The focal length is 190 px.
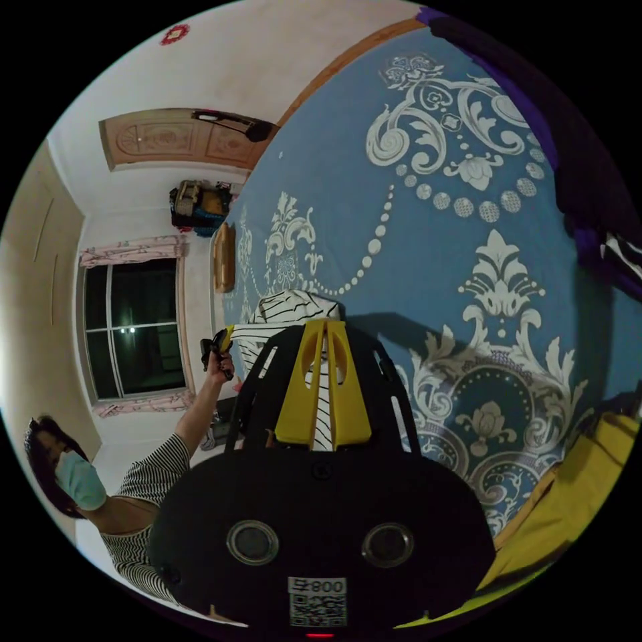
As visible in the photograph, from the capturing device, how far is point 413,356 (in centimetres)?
27.6

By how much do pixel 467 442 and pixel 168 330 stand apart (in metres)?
5.65

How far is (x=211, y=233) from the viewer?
151.60 inches

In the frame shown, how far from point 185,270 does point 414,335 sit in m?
5.27

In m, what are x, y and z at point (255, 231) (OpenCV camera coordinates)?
(-0.338, -0.491, 0.842)

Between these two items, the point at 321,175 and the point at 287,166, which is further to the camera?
the point at 287,166

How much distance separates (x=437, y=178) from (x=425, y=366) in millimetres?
292

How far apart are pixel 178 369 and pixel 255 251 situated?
199.49 inches

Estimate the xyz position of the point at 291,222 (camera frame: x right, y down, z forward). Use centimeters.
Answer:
(-10.3, -34.6, 55.2)

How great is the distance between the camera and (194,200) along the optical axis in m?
2.80

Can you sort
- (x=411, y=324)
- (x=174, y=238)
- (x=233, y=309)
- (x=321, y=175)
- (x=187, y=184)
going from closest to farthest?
1. (x=411, y=324)
2. (x=321, y=175)
3. (x=233, y=309)
4. (x=187, y=184)
5. (x=174, y=238)

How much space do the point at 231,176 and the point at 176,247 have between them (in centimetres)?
214.5

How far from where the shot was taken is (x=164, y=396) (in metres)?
3.56

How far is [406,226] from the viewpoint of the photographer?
0.26 m

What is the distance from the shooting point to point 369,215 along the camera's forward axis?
31.4cm

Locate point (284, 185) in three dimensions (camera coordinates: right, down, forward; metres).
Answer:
(-0.142, -0.529, 0.572)

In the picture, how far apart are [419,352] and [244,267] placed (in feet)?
3.57

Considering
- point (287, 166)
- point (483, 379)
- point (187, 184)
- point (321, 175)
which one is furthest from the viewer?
point (187, 184)

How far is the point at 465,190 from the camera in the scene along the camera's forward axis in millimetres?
171

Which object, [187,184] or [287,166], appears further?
[187,184]

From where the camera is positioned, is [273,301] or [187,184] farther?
[187,184]

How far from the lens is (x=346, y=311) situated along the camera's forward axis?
39.3 centimetres

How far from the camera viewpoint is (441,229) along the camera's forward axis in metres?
0.21
